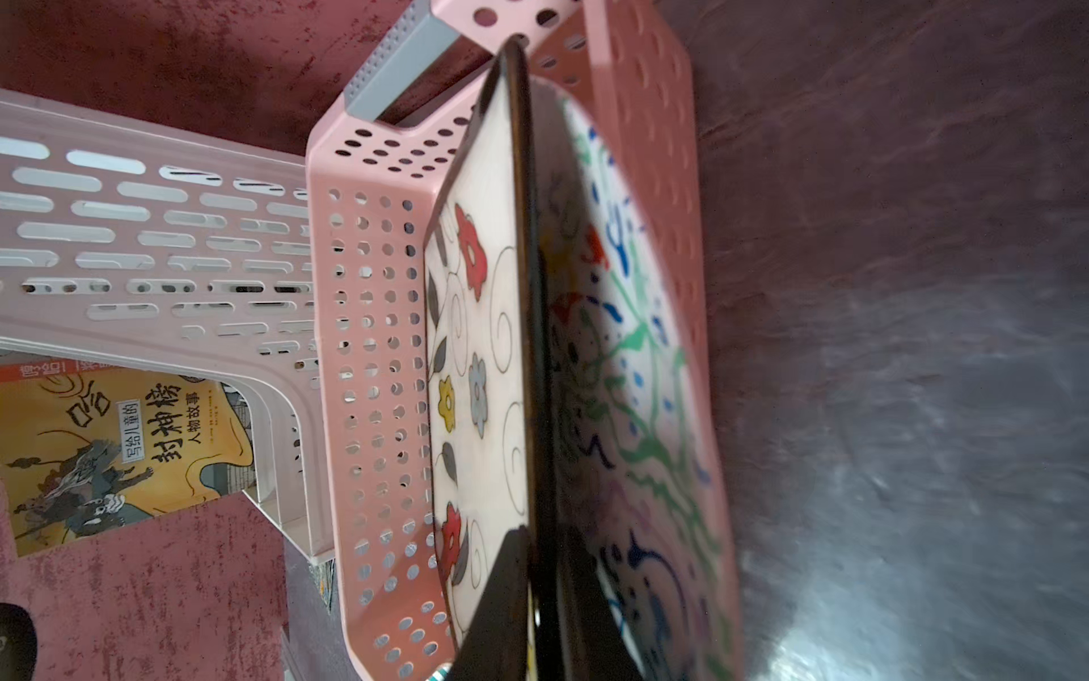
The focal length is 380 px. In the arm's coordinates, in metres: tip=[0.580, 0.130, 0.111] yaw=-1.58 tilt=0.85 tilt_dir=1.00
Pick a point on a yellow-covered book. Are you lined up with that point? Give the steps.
Yellow-covered book: at (126, 445)
Going straight down, the gripper lands at: (694, 453)
Offset right in the image ~ -0.428 m
Offset up in the image ~ -0.056 m (measured parallel to the ground, though from here the point appears above the landing spot)
Image right, in the arm's axes = (cos(yaw), sin(yaw)) = (cos(-1.58), sin(-1.58)) = (-0.009, -1.000)
Image up, in the arm's axes = (-sin(yaw), cos(yaw)) = (1.000, -0.009)
Move = offset right * image right + offset up * image up = -0.428 * (-0.009, -1.000) + (-0.056) * (1.000, -0.009) = (-0.052, 0.429) m
New position = tip + move = (0.580, 0.130) + (-0.052, 0.429) = (0.528, 0.559) m
Distance to move = sqrt((-0.052)**2 + 0.429**2) = 0.432 m
Lined up (within 0.02 m)? 0.432 >= 0.02, so no
